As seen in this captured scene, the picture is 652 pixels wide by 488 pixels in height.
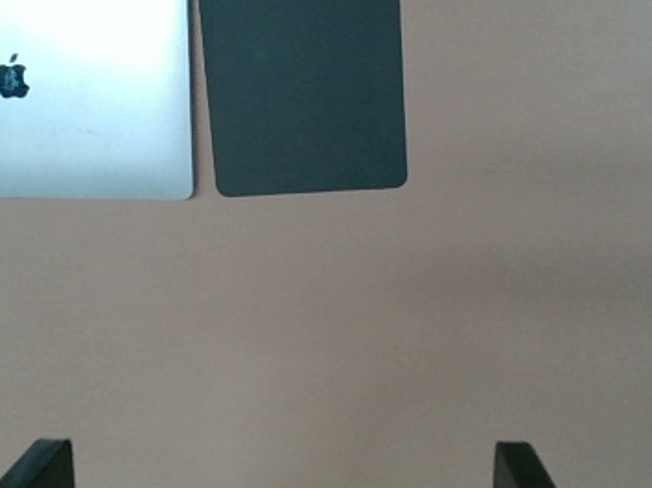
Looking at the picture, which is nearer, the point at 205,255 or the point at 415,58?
the point at 415,58

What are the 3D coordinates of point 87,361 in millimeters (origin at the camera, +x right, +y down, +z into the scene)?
(-219, 107, 659)

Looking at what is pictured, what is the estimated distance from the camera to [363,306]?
63.6 cm

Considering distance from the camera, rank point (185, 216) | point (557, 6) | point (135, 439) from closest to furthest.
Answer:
point (557, 6) → point (185, 216) → point (135, 439)

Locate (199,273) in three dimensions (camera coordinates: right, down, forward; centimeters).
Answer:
(-11.1, 2.5, 63.4)

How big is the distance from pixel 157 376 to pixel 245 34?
12.50 inches

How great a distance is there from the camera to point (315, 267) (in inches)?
24.73

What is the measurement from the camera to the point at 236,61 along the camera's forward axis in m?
0.584

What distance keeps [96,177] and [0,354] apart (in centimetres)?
19.6

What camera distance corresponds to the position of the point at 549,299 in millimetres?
628

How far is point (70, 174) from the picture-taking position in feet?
1.996

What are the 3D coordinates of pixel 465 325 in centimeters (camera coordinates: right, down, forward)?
(12.3, 7.1, 63.7)

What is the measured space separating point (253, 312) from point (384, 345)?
4.74 inches

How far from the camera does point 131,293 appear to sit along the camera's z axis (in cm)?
64.1

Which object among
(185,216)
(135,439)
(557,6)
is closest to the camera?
(557,6)

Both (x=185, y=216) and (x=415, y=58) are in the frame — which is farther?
(x=185, y=216)

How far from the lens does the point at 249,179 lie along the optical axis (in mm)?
610

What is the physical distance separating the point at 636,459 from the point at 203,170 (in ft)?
1.555

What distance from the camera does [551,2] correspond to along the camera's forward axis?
0.564m

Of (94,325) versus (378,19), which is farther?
(94,325)

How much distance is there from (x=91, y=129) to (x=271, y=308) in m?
0.218

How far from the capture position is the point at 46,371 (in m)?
0.663

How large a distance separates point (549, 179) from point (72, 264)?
422 mm
